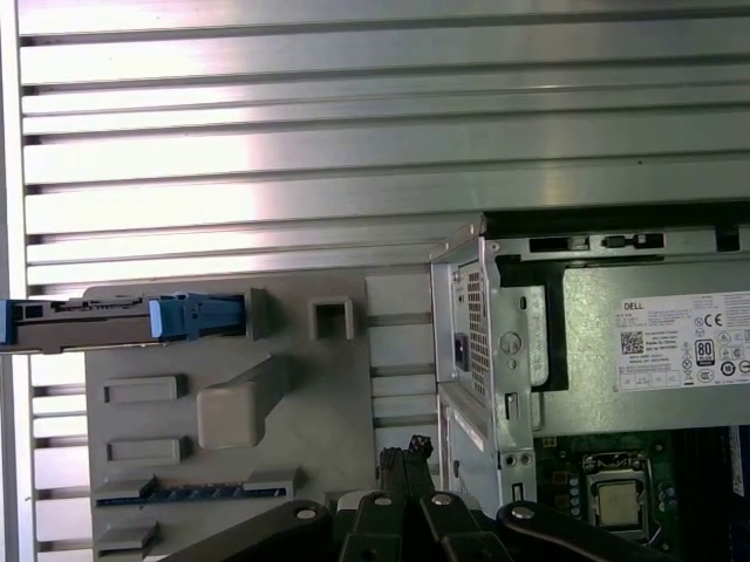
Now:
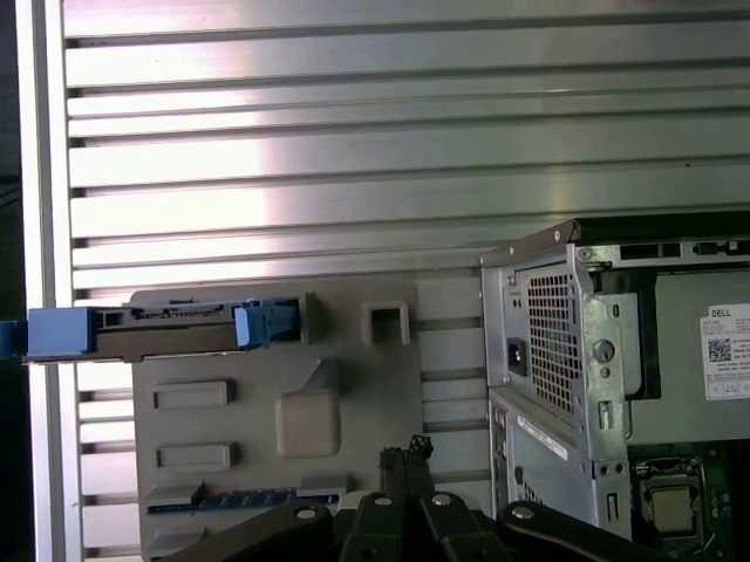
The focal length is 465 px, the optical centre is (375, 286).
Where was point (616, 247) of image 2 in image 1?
[526, 240]
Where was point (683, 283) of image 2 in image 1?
[596, 277]
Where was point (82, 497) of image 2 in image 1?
[35, 491]
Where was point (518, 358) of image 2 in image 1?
[462, 353]
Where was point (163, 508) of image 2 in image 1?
[112, 501]
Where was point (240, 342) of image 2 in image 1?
[154, 333]
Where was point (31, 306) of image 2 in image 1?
out of view
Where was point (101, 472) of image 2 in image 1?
[54, 466]
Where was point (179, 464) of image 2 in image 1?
[130, 458]
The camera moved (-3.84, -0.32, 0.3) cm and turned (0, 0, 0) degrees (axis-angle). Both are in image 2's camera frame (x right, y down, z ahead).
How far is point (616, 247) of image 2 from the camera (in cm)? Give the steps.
Same point in image 1: (526, 240)
Lens distortion: small
Corrected for the turn = (526, 240) rotated by (0, 0, 0) degrees = (526, 240)
Parallax in x = 526 − 616 = -90 px
Pixels from centre = 526 − 375 = 151 px
Depth = (focal length × move right − pixels from centre × move ahead) / parallax = (465 × (-3.84) − 151 × 0.3) / (-90) = (-1785.6 − 45.3) / (-90) = -1830.9 / (-90) = 20.3 cm
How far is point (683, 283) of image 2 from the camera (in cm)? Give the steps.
Same point in image 1: (596, 277)
Lens distortion: small
Corrected for the turn = (596, 277) rotated by (0, 0, 0) degrees = (596, 277)
Parallax in x = 596 − 683 = -87 px
Pixels from centre = 596 − 375 = 221 px
Depth = (focal length × move right − pixels from centre × move ahead) / parallax = (465 × (-3.84) − 221 × 0.3) / (-87) = (-1785.6 − 66.3) / (-87) = -1851.9 / (-87) = 21.3 cm
